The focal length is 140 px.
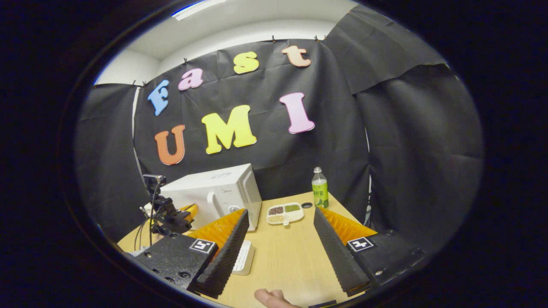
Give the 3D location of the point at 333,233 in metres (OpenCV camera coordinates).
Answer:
(0.046, 0.069, 0.085)

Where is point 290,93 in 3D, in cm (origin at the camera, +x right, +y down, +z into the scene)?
(9.7, -46.1, 79.5)

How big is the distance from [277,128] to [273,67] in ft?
1.756

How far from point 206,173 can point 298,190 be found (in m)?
0.562

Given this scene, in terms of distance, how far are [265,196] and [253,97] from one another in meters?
0.749

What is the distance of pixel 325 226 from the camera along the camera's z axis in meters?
0.103

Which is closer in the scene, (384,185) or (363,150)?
(384,185)

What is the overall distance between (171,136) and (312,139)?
986mm

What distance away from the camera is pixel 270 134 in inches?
32.82

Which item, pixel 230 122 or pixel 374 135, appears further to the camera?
pixel 230 122

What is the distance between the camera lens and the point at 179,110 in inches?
30.40

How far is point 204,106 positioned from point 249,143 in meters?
0.463

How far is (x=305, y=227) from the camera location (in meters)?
0.432

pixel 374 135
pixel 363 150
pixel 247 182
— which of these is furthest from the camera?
pixel 363 150

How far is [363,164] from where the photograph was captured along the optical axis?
760mm

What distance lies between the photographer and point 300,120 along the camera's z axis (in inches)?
31.58

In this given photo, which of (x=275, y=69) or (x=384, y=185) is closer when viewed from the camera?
(x=384, y=185)

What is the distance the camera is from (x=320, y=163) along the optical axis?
0.813m

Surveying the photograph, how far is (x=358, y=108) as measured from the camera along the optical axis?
720mm

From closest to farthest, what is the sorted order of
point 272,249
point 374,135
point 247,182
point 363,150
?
point 272,249
point 247,182
point 374,135
point 363,150

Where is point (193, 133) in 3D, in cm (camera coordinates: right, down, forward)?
(-57.4, -18.7, 82.1)

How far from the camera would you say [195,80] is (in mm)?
765

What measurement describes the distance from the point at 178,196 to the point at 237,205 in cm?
25.9
